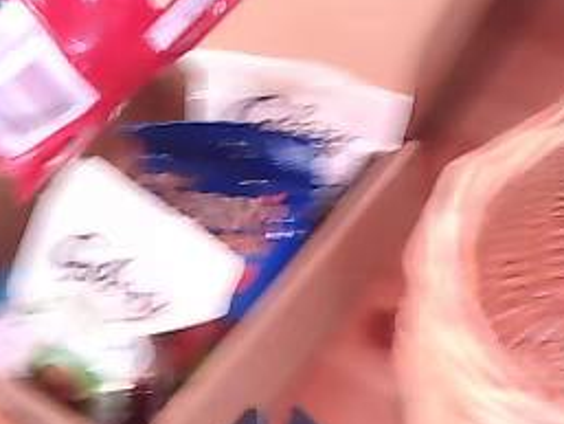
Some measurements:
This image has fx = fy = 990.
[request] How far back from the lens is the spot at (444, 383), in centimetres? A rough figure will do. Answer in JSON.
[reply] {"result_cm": 35}
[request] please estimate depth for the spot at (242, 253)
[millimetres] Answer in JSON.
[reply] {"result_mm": 462}
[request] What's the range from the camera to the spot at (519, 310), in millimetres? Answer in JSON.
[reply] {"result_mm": 462}
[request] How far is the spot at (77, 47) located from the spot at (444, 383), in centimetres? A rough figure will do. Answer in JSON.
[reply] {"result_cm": 17}
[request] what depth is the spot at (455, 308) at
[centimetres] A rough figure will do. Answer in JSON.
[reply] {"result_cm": 34}
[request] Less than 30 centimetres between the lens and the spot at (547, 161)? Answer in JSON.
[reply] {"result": false}
